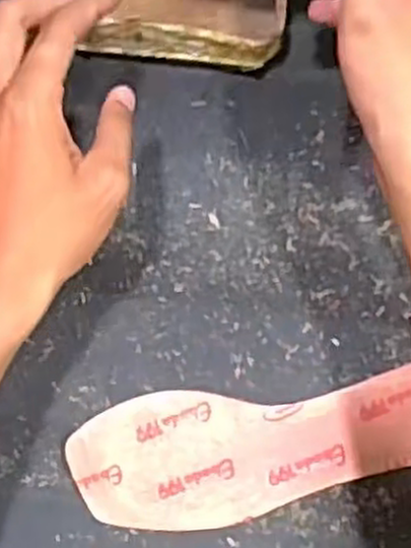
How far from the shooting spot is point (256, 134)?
20.75 inches

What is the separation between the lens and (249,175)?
1.744ft

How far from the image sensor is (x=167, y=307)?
1.626 ft

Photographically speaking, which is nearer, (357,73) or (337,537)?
(357,73)

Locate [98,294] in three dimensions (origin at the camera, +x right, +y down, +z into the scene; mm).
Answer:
(-66, 13, 499)

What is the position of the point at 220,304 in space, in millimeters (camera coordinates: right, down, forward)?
(9, 20, 498)

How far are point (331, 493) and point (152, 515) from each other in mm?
110

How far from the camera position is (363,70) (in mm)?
377

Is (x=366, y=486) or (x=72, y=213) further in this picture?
(x=366, y=486)

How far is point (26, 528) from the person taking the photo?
1.567 ft

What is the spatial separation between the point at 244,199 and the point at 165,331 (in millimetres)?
103

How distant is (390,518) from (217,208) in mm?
222

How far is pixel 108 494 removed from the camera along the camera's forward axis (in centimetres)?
46.7

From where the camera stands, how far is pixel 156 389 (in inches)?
19.08

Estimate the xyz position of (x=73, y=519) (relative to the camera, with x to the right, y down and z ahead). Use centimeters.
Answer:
(-8.1, 15.1, 47.3)

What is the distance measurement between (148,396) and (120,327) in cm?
4.6

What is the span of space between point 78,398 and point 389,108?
23.9 centimetres

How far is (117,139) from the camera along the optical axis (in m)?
0.405

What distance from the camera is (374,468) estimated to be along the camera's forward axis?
0.472 meters

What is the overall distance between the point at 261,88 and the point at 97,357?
19.1cm
